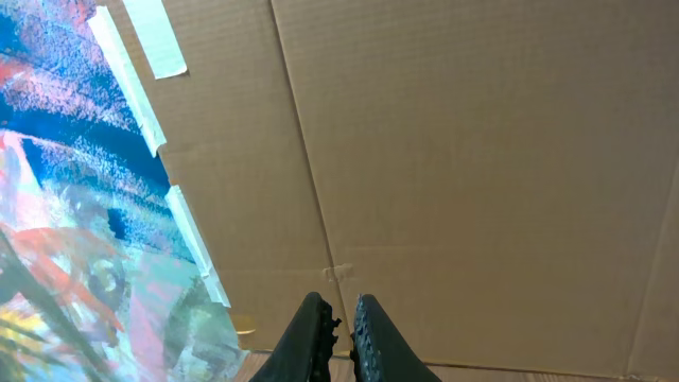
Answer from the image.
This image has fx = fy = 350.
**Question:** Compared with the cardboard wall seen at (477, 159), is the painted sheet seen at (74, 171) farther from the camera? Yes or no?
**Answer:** yes

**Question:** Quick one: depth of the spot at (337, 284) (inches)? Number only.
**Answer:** 19.9

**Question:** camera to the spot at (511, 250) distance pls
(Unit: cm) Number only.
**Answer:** 41.5

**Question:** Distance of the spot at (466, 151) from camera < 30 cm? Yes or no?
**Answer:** no

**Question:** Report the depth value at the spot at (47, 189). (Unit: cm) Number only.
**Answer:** 56.0

